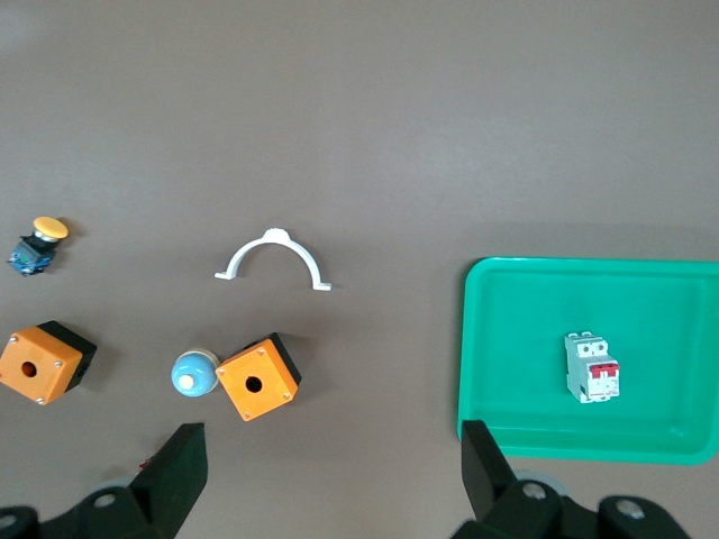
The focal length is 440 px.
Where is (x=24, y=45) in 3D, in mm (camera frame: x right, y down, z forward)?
(-435, -291, 557)

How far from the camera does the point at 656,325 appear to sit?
0.554 metres

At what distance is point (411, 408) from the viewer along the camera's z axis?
1.956 ft

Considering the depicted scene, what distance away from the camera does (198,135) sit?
559mm

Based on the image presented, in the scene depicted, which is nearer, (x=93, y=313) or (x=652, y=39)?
(x=652, y=39)

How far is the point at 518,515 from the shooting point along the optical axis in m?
0.095

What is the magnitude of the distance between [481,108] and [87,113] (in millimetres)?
508

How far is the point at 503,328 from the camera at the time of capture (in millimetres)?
570

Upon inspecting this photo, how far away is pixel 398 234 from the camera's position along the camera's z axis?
56.1 cm

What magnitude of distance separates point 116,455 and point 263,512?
234 mm

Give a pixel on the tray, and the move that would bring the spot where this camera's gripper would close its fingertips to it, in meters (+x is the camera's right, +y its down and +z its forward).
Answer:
[506, 337], offset (0.200, 0.027, 0.407)

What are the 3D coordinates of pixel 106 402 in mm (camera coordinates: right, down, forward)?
(-372, 191, 627)

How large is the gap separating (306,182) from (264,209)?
0.065 meters

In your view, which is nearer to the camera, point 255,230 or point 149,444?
point 255,230

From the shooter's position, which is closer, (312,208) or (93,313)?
(312,208)

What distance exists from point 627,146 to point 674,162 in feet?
0.198

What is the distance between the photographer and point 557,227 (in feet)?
1.788

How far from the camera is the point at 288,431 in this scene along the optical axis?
2.015 ft
